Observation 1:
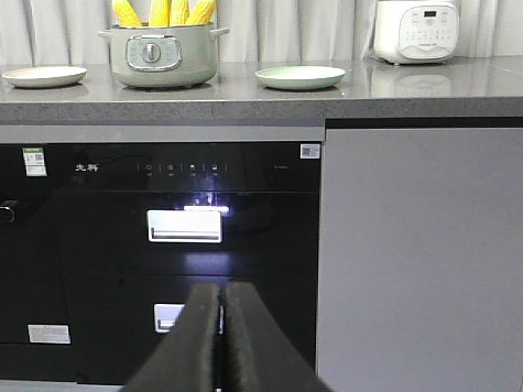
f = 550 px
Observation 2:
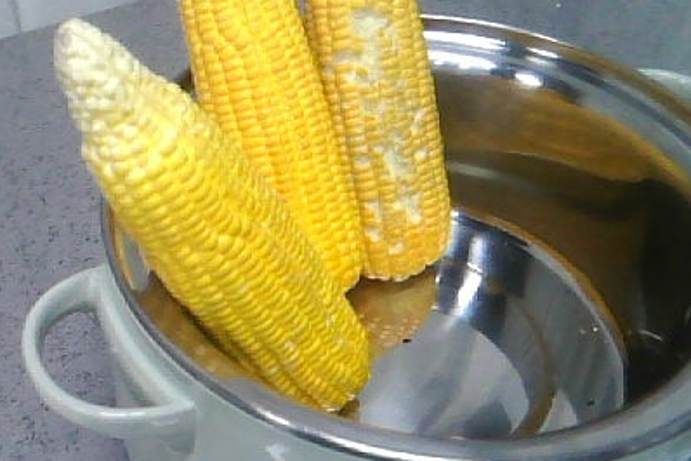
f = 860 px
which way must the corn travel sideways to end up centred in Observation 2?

right

